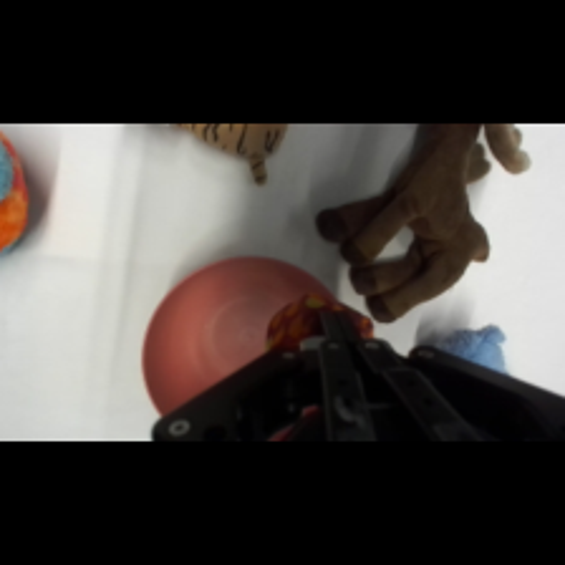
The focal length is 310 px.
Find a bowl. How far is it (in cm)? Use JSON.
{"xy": [215, 341], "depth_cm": 30.9}
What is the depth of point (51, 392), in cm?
31.1
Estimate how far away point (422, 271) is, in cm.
28.5
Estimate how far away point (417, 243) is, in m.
0.302
